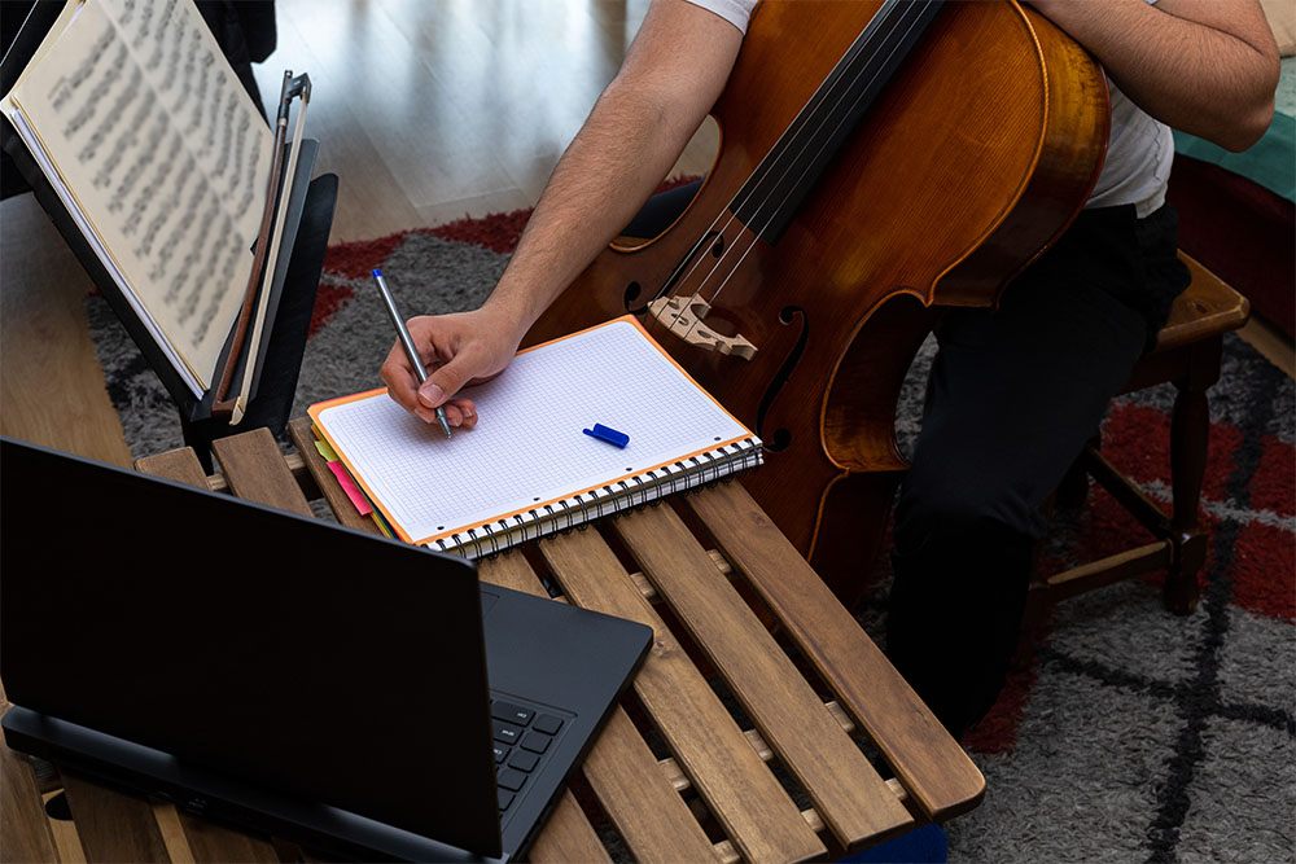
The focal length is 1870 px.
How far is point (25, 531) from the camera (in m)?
1.05
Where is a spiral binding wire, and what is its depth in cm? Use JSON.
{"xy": [604, 501], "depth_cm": 133.1}
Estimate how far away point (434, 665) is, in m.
1.02
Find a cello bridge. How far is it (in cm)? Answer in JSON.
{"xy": [694, 327], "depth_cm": 160.9}
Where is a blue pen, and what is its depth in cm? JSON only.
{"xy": [407, 343], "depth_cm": 139.5}
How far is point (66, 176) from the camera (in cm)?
133.7
